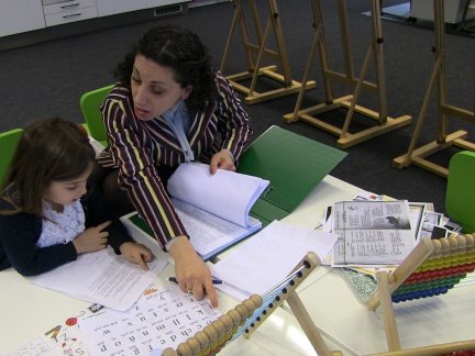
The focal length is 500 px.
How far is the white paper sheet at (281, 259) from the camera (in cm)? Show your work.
Opposite edges: (222, 291), (321, 231)
Actual span ~ 25.8 cm
Apparent span = sqrt((321 - 222)**2 + (291 - 231)**2) = 116 px
Depth = focal length * actual span / apparent span = 500 * 25.8 / 116 = 111.2 cm
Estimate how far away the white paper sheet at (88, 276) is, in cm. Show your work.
Opposite edges: (27, 278), (166, 261)
Actual span ~ 30.4 cm
Apparent span = sqrt((166 - 27)**2 + (278 - 261)**2) = 140 px
Depth = focal length * actual span / apparent span = 500 * 30.4 / 140 = 108.6 cm
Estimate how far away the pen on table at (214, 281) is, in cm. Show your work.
Opposite edges: (168, 279), (222, 282)
Actual span ~ 11.3 cm
Apparent span = sqrt((222 - 168)**2 + (282 - 279)**2) = 54 px
Depth = focal length * actual span / apparent span = 500 * 11.3 / 54 = 104.6 cm
